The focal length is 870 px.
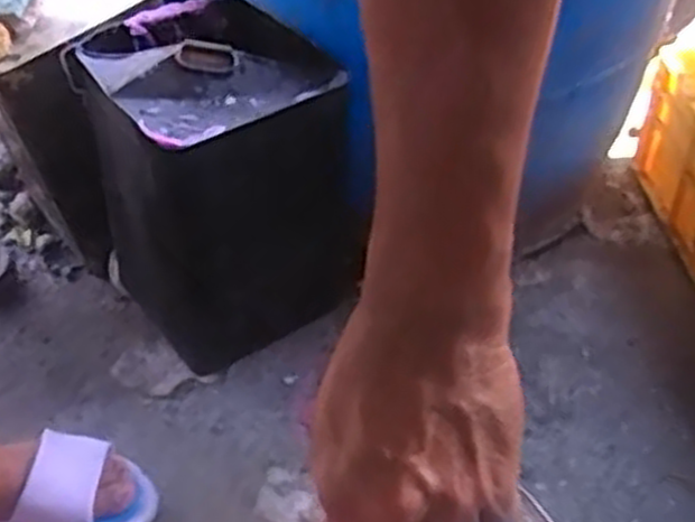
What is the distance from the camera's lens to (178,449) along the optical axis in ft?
3.32

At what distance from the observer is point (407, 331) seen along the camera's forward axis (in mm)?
346

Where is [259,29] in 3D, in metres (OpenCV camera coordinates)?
(-0.105, -0.275, 1.032)

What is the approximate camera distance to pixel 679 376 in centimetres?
107.2

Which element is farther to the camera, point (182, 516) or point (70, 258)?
point (70, 258)

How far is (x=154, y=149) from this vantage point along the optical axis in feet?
2.85

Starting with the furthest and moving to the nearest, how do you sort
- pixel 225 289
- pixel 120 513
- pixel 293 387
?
pixel 293 387
pixel 225 289
pixel 120 513

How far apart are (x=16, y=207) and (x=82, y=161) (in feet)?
1.19

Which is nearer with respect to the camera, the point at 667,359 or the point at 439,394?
the point at 439,394

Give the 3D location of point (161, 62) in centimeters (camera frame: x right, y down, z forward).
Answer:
(-20.1, -21.5, 93.6)

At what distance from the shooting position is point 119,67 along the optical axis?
3.081ft

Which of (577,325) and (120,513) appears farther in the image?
(577,325)

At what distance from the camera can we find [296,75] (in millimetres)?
936

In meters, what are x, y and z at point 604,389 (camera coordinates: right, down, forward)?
(0.315, 0.157, 1.068)

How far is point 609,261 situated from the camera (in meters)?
1.26

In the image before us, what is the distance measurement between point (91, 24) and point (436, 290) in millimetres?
836

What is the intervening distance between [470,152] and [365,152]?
27.68 inches

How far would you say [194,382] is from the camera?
1084mm

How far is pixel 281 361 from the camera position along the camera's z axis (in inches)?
43.54

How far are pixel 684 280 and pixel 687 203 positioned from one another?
4.25 inches

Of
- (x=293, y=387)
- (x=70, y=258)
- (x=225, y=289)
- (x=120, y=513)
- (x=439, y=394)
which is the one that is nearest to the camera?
(x=439, y=394)

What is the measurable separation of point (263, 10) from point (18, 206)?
545 millimetres

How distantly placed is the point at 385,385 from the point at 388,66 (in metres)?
0.12
